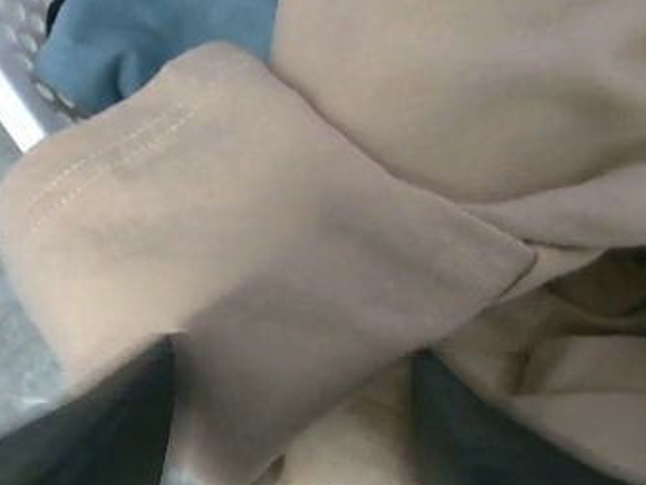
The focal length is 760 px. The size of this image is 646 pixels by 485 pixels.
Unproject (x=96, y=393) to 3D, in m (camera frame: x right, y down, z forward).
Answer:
(-0.033, 0.022, 0.110)

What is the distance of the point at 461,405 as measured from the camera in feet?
0.347

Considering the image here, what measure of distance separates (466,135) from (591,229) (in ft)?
0.087

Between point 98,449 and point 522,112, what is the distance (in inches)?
3.44

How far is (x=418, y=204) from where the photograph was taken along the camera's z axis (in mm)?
132

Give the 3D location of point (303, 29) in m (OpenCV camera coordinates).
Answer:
(-0.004, -0.042, 0.152)

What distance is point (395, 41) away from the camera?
13.7 centimetres

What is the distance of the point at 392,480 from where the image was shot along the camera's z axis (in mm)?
158

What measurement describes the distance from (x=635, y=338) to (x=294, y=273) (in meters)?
0.078

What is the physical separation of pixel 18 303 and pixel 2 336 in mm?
15

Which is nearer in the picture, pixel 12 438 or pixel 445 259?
pixel 12 438

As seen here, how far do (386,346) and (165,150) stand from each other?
0.212 feet

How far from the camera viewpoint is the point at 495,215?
0.426 ft

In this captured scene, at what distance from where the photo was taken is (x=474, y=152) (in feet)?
0.436

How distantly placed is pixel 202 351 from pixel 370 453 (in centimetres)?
4.2

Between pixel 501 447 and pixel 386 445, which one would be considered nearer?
pixel 501 447

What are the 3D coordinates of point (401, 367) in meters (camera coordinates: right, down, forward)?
(0.014, 0.023, 0.139)

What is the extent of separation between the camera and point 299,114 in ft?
0.472

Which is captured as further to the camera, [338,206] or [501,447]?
[338,206]

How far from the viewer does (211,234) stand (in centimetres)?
14.6

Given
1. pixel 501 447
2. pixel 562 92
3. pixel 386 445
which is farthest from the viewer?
pixel 386 445

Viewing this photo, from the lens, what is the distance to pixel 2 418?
0.305 m

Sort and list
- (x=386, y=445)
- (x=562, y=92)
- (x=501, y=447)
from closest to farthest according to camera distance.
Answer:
(x=501, y=447) → (x=562, y=92) → (x=386, y=445)
